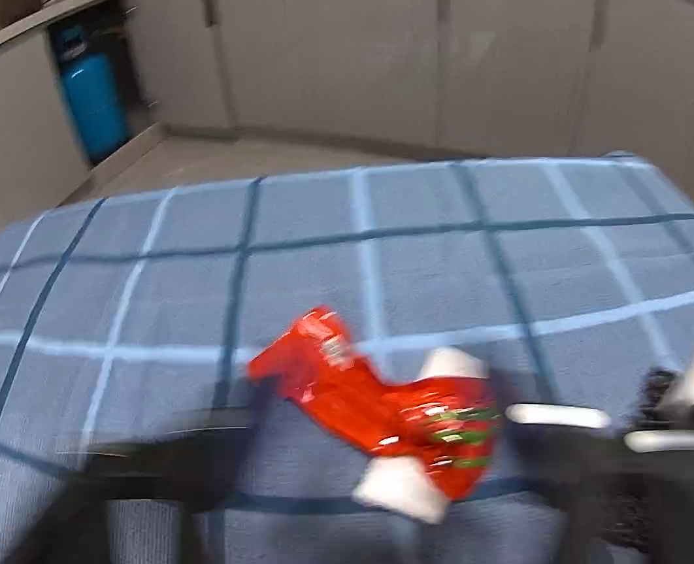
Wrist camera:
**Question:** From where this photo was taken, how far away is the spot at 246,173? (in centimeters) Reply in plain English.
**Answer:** In camera coordinates, the spot at 246,173 has a depth of 137.5 cm.

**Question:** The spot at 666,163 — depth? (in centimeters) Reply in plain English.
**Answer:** The spot at 666,163 is at a depth of 91.0 cm.

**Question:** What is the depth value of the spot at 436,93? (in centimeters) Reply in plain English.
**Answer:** The camera is separated from the spot at 436,93 by 108.9 cm.

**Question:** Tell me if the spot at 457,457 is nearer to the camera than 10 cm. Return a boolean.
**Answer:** False

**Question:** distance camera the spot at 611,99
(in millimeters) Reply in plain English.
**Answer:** The camera is separated from the spot at 611,99 by 869 mm.

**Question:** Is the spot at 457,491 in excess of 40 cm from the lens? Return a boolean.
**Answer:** False

